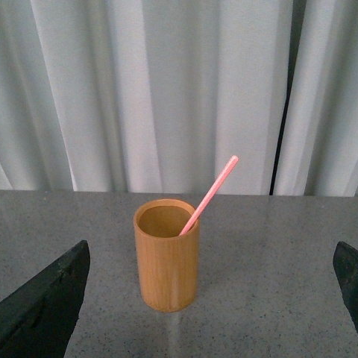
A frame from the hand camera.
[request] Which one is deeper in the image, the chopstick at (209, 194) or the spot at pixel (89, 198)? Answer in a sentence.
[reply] Between the chopstick at (209, 194) and the spot at pixel (89, 198), the one that lies farther from the camera is the spot at pixel (89, 198).
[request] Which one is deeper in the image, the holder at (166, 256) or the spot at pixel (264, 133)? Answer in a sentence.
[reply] Between the holder at (166, 256) and the spot at pixel (264, 133), the one that lies farther from the camera is the spot at pixel (264, 133).
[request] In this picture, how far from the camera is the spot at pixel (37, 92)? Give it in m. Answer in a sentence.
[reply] The range from the camera to the spot at pixel (37, 92) is 0.608 m.
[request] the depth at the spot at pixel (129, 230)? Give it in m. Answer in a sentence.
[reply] Looking through the camera, the spot at pixel (129, 230) is about 0.544 m away.
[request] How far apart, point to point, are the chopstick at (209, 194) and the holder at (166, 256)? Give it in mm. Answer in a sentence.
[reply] The 3D distance between the chopstick at (209, 194) and the holder at (166, 256) comes to 86 mm.
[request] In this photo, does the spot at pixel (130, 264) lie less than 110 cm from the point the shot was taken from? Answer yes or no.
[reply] yes
